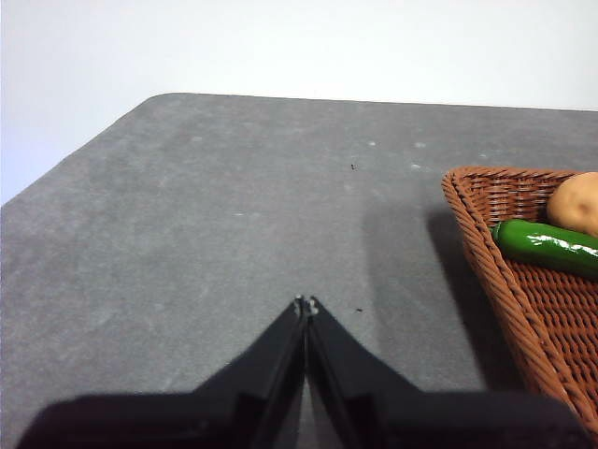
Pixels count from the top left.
**How long would a straight line from point x=47, y=113 to point x=538, y=232 be? (Unit: mm) Just the number.**
809

**So how far is point x=423, y=37 from point x=363, y=210? (Unit: mm) Just the number.**
404

**Give the depth of point x=423, y=37 relative to the camera. (Unit: mm) Just the number.**
680

**Straight-line distance, point x=357, y=110 to point x=292, y=308? (Unit: mm) Just the number.**
613

**How far into the scene is point x=47, y=113, counting from the camera? (Unit: mm) Just the number.**
769

**Let me know the depth of point x=292, y=308. (Unit: mm) Just the number.**
121

